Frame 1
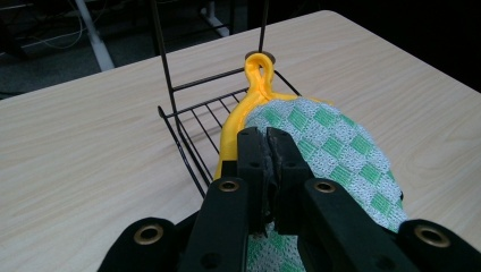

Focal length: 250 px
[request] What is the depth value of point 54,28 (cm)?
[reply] Around 161 cm
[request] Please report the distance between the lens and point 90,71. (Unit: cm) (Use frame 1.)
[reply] Around 135 cm
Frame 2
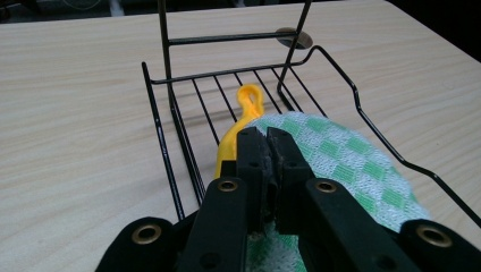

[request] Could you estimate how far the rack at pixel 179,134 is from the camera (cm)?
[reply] Around 20 cm
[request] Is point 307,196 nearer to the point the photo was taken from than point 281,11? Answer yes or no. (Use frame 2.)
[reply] Yes
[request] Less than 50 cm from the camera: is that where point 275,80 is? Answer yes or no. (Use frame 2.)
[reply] Yes
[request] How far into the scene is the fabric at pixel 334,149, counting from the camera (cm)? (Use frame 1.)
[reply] Around 14 cm
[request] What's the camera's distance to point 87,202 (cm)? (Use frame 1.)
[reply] Around 24 cm
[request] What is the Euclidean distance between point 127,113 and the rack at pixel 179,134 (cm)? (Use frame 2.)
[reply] Around 5 cm
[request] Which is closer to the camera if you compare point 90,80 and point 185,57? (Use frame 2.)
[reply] Point 90,80
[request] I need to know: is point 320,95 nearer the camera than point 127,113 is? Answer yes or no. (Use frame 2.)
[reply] No
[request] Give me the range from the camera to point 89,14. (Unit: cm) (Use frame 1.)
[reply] Around 136 cm
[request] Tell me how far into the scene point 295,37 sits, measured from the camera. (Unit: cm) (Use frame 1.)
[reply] Around 45 cm
